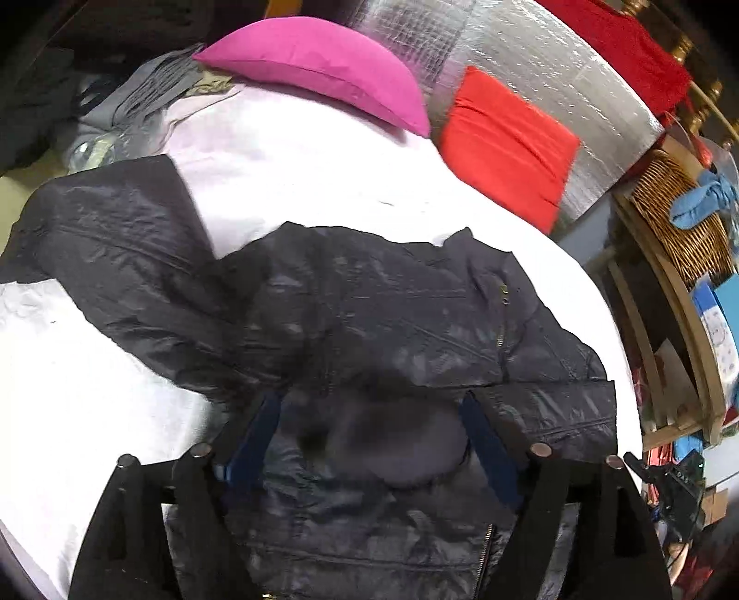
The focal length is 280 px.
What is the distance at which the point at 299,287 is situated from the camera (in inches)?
8.77

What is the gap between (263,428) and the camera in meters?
0.087

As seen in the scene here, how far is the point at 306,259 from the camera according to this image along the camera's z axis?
24.2cm

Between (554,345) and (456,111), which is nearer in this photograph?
(554,345)

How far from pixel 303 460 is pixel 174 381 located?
105 millimetres

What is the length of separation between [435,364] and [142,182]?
0.977 ft

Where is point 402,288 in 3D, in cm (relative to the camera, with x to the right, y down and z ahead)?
(3.5, -2.8, 27.7)

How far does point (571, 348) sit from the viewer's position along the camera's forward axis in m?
0.343

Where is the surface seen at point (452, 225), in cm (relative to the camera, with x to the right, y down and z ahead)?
(13.9, -14.9, 43.7)

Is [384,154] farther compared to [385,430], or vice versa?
[384,154]

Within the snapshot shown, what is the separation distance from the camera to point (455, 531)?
175 millimetres

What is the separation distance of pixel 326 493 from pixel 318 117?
474mm

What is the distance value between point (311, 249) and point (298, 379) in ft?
0.396

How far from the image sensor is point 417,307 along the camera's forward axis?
0.892 ft

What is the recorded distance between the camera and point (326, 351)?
21.1 cm

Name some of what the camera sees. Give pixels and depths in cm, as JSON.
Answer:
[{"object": "jacket", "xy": [370, 314], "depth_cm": 24.6}]

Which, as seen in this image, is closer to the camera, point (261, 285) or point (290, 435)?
point (290, 435)

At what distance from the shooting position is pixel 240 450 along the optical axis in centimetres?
6.9
